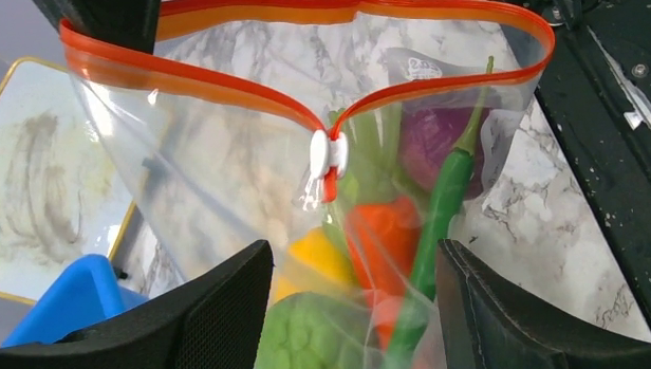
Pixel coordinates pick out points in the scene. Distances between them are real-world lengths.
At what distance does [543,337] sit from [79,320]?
506mm

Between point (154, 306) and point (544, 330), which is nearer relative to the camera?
point (544, 330)

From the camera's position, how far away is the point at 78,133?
64.2 centimetres

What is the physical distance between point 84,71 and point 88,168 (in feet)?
1.79

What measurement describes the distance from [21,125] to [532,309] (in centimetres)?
70.3

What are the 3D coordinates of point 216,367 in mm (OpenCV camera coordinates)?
(-23, 39, 100)

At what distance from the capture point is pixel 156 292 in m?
0.57

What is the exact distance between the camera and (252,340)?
0.13 metres

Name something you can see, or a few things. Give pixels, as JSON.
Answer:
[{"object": "orange carrot", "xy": [384, 238]}, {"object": "white slider", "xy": [324, 154]}, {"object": "yellow pepper", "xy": [311, 258]}, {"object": "green cabbage", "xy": [312, 358]}, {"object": "zipper", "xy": [240, 94]}, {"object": "long green chili", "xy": [439, 211]}]

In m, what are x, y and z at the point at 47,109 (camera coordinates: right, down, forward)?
(-0.364, -0.098, 0.643)

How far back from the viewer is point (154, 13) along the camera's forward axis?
0.513 feet

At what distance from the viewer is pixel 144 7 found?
155 mm

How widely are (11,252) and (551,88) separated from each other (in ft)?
2.09

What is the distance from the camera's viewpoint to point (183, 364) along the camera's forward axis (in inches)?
3.26

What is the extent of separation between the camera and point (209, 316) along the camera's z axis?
0.10m

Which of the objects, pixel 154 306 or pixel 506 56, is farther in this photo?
pixel 506 56

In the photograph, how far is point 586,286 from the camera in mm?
306

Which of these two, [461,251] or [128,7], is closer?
[461,251]
